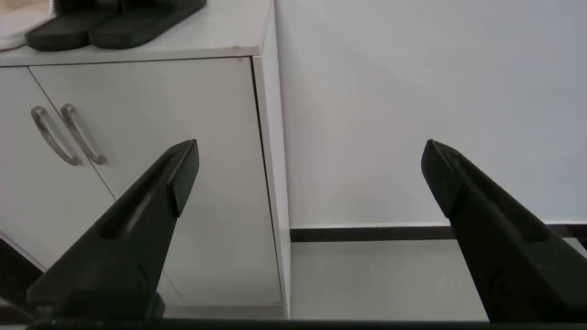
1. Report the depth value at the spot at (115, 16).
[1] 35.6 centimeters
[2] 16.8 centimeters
[1] 35.6 centimeters
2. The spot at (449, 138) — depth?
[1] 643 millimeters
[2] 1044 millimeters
[1] 643 millimeters
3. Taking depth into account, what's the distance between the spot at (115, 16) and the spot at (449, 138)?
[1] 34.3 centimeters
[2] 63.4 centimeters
[2] 63.4 centimeters
